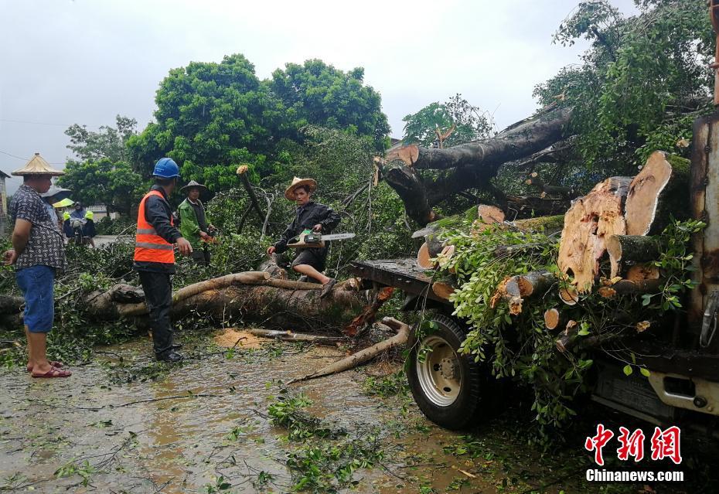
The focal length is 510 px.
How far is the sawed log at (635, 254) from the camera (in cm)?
240.0
